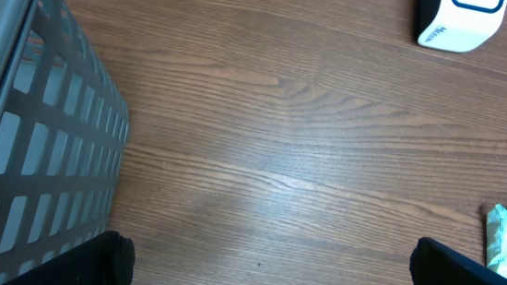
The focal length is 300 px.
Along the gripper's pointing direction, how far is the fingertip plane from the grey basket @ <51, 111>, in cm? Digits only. 7.3
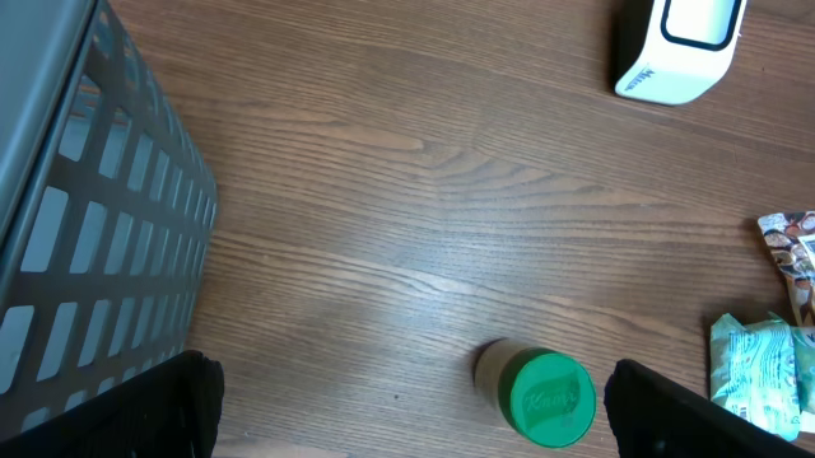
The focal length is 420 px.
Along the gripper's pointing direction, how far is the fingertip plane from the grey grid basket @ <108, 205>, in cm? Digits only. 7.2
